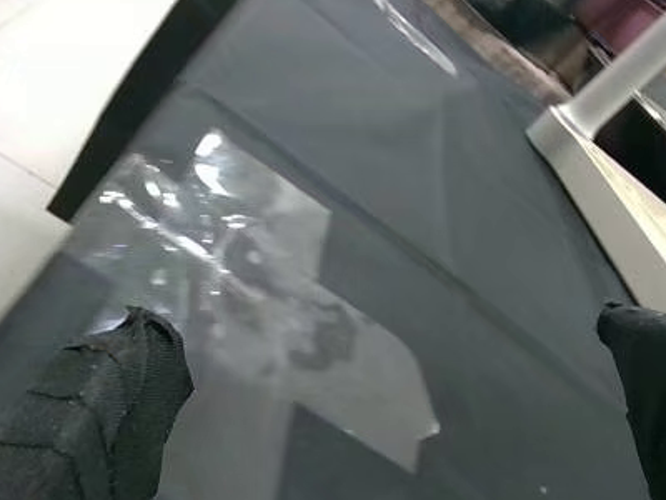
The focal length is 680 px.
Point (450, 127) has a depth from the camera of 47.5 cm.
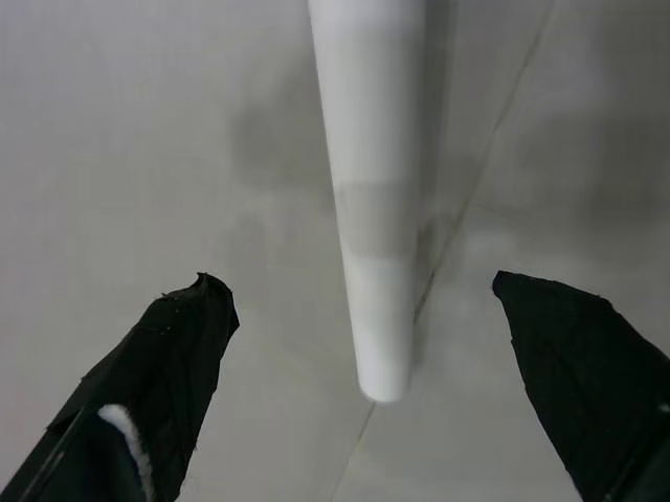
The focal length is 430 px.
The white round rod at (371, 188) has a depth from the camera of 11.3 cm.
